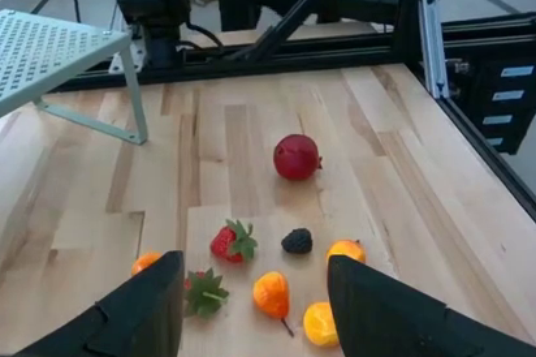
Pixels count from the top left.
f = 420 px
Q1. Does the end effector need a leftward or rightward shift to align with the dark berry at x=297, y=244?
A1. Right.

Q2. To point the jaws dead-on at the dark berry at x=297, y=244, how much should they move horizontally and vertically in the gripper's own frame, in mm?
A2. 57 mm right, 107 mm down.

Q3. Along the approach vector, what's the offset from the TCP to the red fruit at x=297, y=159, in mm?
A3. 314 mm.

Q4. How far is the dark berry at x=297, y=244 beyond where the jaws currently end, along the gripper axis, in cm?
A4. 23.2 cm.

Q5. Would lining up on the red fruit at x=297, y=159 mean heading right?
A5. Yes.

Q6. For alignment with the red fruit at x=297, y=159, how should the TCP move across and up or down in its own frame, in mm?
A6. 68 mm right, 54 mm down.

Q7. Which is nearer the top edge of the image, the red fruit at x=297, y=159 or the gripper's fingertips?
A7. The red fruit at x=297, y=159.

